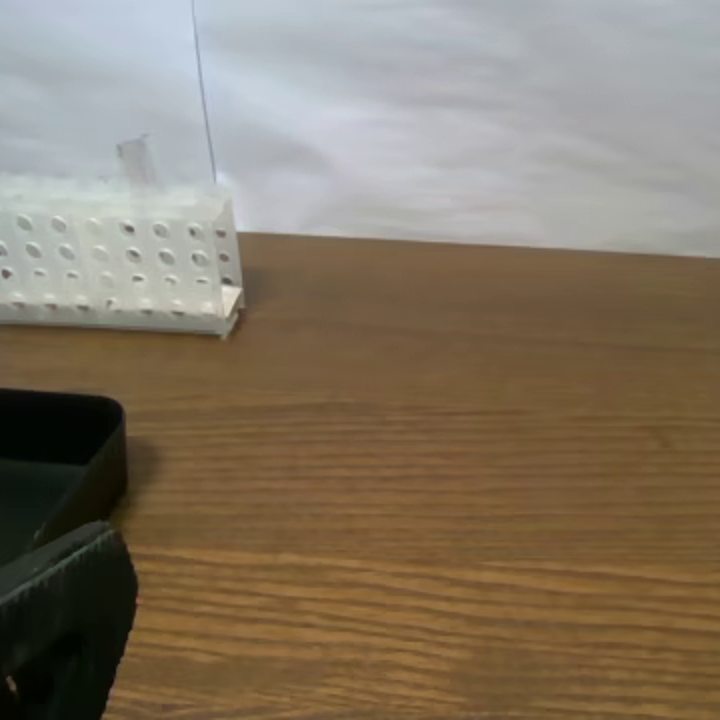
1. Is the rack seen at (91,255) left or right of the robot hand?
Left, judging by the image.
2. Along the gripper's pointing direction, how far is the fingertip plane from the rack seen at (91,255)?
34.2cm more.
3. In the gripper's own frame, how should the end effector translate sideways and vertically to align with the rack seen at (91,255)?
Go 24.5cm to the left and 6.8cm down.
